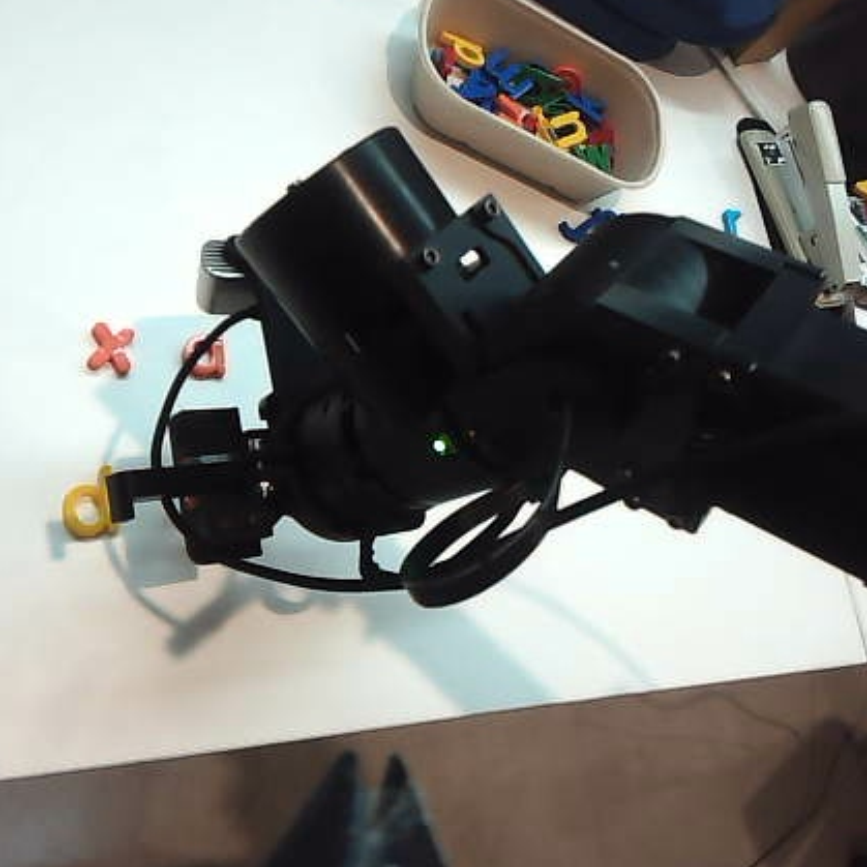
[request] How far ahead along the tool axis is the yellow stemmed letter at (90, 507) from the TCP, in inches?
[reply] Approximately 11.7in.
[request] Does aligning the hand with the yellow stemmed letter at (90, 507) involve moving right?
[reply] No.
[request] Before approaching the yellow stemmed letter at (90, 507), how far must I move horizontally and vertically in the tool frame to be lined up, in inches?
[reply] Left 6.5in, down 6.7in.
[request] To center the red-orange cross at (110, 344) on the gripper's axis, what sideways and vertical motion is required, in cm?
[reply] Left 16.7cm, down 11.6cm.
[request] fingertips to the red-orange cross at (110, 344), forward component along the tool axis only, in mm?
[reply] Approximately 358mm.
